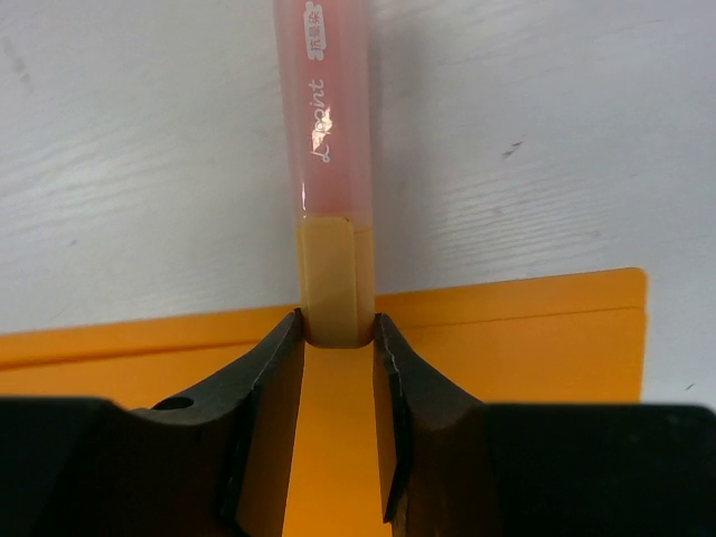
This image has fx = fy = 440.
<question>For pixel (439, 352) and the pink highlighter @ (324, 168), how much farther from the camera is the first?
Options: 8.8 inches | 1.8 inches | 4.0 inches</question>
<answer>1.8 inches</answer>
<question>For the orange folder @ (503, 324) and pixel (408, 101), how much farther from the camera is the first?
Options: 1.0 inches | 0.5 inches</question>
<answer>1.0 inches</answer>
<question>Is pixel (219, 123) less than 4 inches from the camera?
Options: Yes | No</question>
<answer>No</answer>
